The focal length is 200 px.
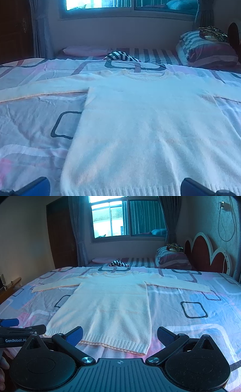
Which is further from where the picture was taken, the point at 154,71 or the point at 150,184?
the point at 154,71

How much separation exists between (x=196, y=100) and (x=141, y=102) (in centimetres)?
16.2

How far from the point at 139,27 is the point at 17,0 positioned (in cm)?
154.8

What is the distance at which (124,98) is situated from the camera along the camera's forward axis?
21.06 inches

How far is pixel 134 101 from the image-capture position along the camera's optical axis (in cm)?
51.9

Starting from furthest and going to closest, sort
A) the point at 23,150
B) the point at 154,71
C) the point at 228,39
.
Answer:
the point at 228,39, the point at 154,71, the point at 23,150

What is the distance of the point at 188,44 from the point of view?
1794 mm

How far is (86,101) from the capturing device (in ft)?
1.686

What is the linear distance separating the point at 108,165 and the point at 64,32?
87.88 inches

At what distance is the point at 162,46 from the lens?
223.2 cm

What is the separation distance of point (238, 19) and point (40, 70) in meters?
2.095

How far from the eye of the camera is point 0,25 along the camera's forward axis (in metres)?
2.200

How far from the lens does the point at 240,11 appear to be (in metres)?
1.776

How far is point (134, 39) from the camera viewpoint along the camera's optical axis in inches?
87.95

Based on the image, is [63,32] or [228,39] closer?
[228,39]

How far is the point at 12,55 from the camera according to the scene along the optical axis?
2373 mm

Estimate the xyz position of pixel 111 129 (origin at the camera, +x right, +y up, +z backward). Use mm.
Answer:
(-18, -64, -409)

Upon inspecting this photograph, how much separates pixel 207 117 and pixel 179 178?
0.741 feet

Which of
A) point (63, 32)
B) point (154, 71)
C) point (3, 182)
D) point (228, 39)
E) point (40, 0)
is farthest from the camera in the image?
point (63, 32)

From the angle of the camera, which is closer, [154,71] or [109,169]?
[109,169]

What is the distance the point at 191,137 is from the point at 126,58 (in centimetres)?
99.1

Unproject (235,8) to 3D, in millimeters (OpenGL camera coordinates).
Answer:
(1322, 1100, -1882)

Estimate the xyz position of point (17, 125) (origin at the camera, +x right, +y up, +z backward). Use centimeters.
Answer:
(-24.1, -5.8, -41.8)
